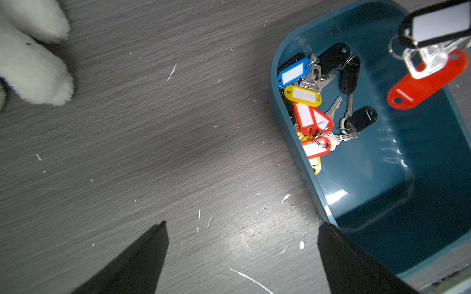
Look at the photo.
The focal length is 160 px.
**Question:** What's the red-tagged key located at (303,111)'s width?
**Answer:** Close to 23mm.

